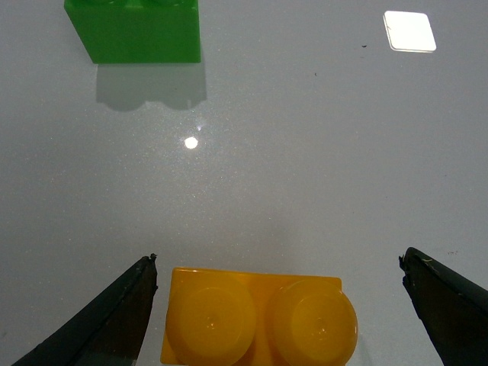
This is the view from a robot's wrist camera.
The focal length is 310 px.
Prompt: Find the gripper displacement, left-right and up-down in the camera view, that aligns it with the block seen at (229,318).
Response: 0.013 meters left, 0.007 meters down.

